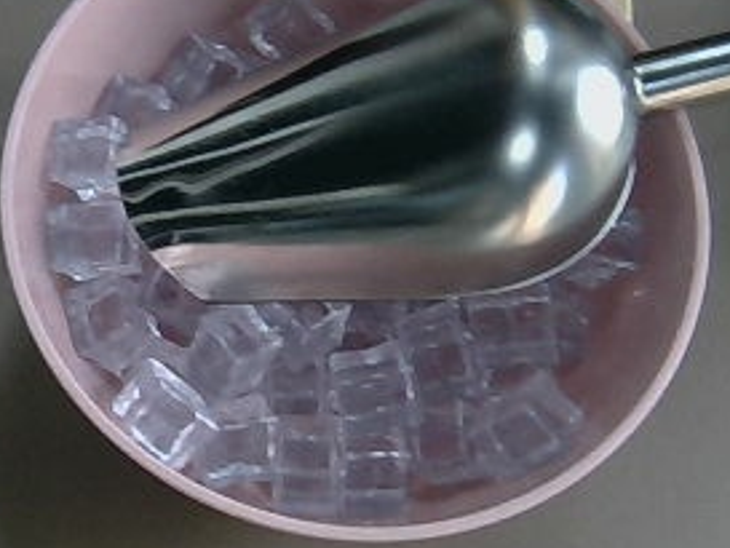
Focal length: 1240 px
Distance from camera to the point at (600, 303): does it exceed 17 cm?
yes
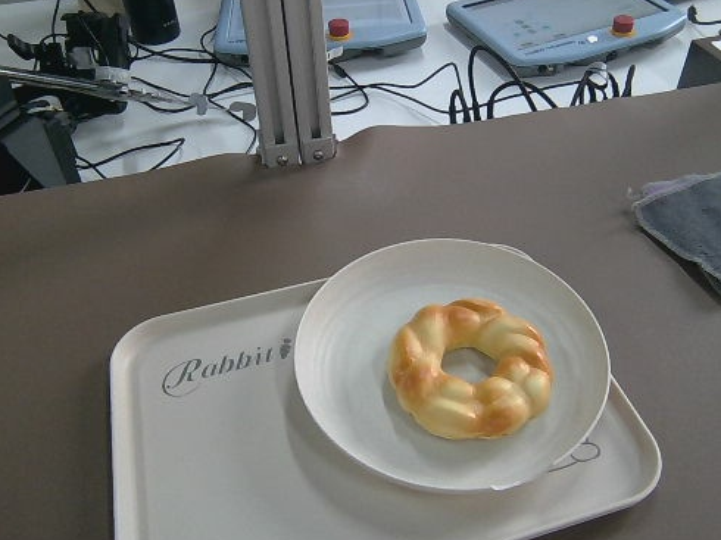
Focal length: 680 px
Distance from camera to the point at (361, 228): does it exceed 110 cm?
no
